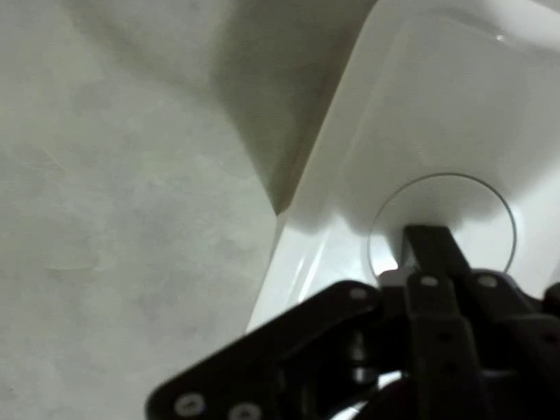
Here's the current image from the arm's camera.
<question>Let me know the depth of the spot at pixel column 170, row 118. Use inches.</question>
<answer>12.8 in.</answer>
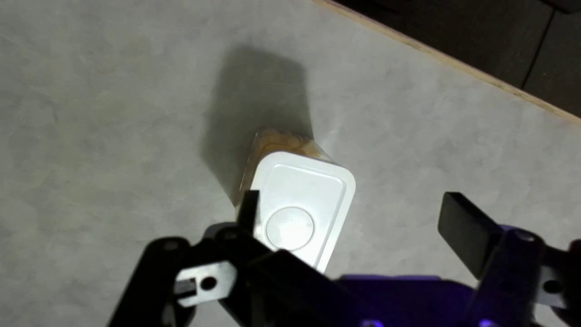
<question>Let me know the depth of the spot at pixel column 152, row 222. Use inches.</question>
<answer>19.7 in.</answer>
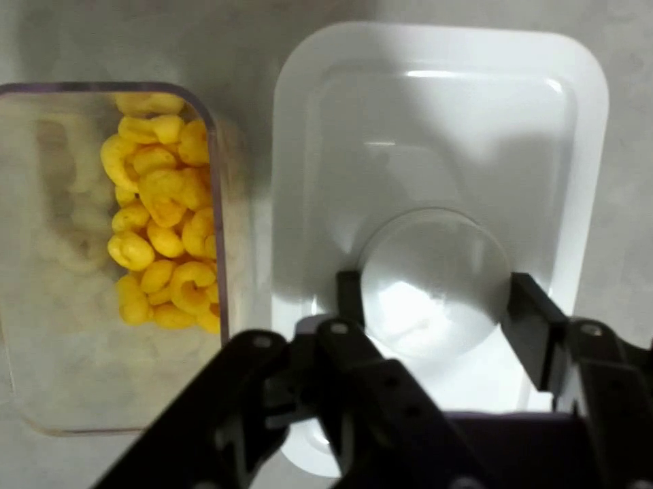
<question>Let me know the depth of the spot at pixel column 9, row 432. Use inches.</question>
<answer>16.0 in.</answer>
